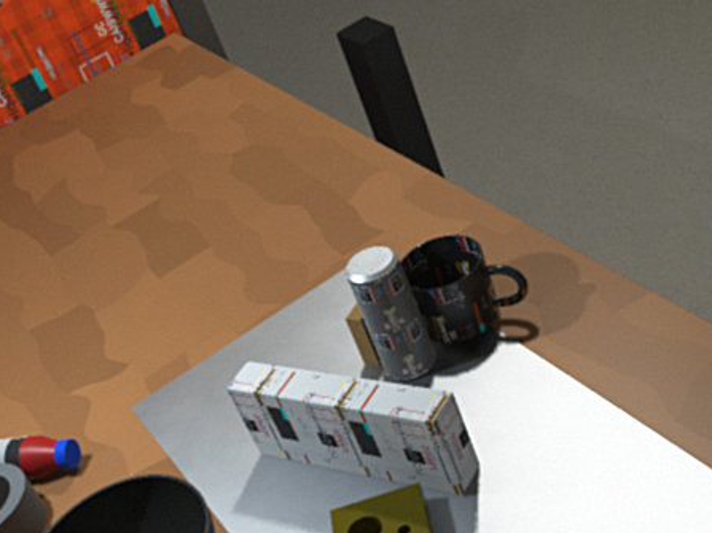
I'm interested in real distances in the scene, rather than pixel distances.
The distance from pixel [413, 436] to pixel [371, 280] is 167 mm.
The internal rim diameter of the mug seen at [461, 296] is 87 mm.
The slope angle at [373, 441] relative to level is 90°.
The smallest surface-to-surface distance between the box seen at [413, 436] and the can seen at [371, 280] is 83 mm.
